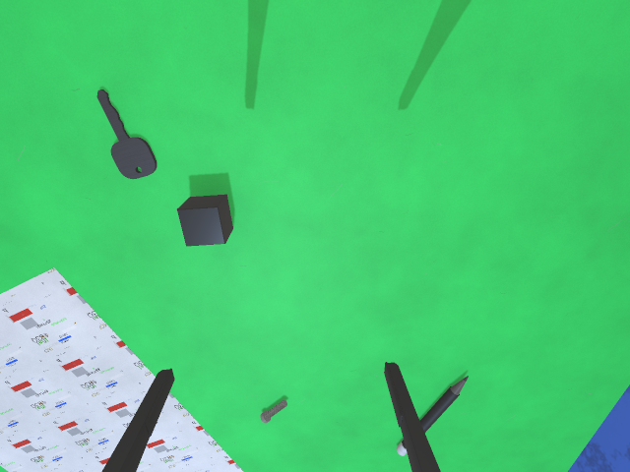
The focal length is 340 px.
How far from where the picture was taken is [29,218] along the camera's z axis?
226 mm

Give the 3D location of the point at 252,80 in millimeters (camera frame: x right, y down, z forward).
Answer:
(-36, -89, 192)

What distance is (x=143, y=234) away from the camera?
0.760ft

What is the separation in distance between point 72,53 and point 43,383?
10.58 inches

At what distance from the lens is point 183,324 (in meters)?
0.26

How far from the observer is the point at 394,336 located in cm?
27.2

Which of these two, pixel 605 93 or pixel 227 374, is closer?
pixel 605 93

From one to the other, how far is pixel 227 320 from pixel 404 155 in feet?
0.58

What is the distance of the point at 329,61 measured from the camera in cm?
18.9

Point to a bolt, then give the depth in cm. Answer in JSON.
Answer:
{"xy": [273, 411], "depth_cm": 29.7}

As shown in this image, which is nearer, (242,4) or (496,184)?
(242,4)

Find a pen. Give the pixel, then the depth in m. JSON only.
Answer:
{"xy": [437, 410], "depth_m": 0.297}

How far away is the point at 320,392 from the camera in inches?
11.72

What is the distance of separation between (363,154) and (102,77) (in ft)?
0.52

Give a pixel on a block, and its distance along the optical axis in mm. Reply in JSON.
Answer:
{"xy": [206, 220], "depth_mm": 202}

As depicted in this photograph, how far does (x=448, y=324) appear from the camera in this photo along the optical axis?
267 mm

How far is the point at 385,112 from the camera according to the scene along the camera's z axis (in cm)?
20.1

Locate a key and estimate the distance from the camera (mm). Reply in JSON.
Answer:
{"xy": [127, 147], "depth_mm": 204}

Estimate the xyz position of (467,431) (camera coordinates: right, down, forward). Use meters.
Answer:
(0.145, 0.187, 0.322)

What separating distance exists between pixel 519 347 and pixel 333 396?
16.3 cm

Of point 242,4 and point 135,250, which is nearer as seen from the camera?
point 242,4
